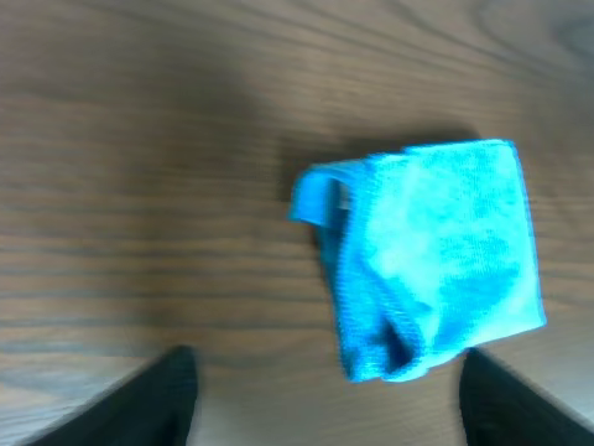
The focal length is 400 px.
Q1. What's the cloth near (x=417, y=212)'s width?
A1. 13 cm.

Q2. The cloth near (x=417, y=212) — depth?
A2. 23 cm.

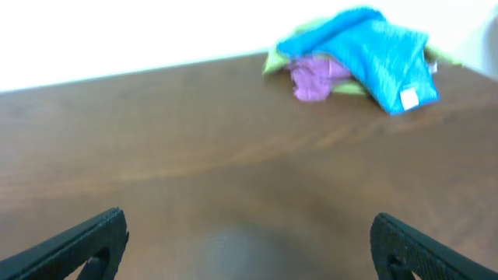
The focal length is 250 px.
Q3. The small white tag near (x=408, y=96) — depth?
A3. 39 cm.

